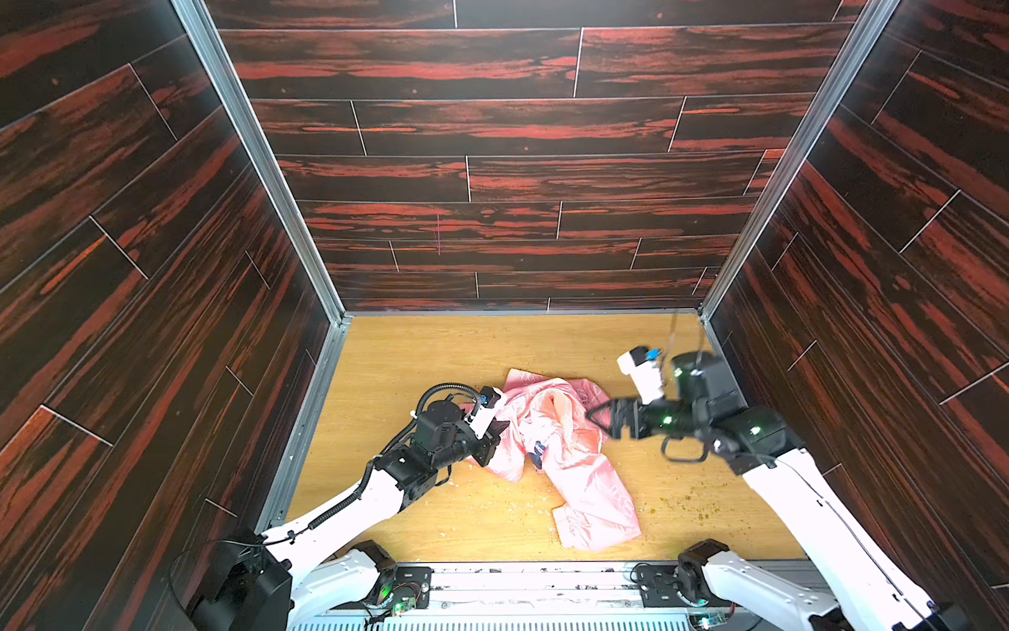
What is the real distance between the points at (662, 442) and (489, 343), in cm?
64.0
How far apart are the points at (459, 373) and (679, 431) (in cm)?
64.9
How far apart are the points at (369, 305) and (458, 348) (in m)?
0.346
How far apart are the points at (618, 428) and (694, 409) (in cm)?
11.3
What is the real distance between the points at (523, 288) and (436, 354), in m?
0.329
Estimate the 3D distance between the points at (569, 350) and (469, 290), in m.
0.354
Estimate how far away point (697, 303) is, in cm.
125.2
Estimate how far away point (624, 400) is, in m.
0.615
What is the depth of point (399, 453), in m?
0.628
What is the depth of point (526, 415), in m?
0.814
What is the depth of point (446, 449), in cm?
63.8
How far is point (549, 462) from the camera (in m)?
0.775
